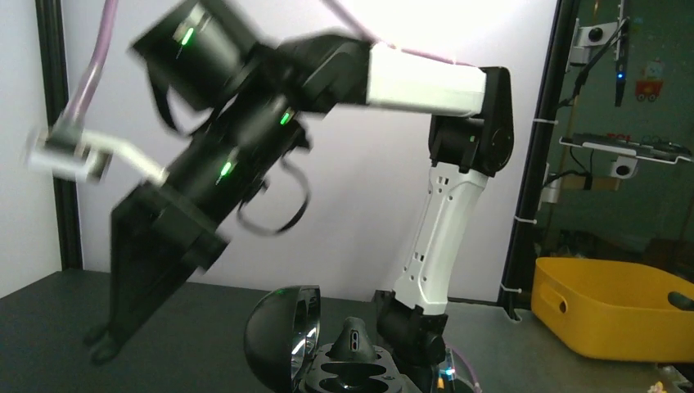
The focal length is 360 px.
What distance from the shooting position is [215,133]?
0.841 ft

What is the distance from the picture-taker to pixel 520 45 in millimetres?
686

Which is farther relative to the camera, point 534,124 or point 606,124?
point 606,124

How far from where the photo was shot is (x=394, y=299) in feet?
1.58

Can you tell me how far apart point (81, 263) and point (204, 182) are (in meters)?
0.81

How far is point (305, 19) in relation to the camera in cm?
69.4

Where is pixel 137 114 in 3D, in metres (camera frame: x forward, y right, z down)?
(0.748, -0.451, -0.181)

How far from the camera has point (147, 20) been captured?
0.70 meters

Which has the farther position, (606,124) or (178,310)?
(606,124)

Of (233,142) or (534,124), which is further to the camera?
(534,124)

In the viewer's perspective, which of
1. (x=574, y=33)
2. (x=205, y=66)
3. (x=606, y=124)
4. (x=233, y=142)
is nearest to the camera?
(x=205, y=66)

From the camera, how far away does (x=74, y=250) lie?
2.673ft

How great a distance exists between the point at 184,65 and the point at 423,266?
34.8 centimetres

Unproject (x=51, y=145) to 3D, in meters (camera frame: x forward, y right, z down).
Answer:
(0.211, -0.179, -0.032)

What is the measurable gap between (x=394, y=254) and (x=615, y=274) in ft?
1.65

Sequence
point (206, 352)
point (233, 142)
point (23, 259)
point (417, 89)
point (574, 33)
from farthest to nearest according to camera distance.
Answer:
point (23, 259) > point (574, 33) > point (206, 352) > point (417, 89) > point (233, 142)

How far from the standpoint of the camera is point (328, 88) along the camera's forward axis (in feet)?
0.90

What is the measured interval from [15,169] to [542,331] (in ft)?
3.55

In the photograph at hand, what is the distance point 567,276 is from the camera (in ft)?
2.59

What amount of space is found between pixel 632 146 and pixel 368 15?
20.58 inches

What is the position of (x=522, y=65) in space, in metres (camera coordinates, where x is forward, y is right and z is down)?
(0.694, 0.339, -0.264)

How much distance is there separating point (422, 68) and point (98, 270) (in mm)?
875

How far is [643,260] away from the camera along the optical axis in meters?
2.75
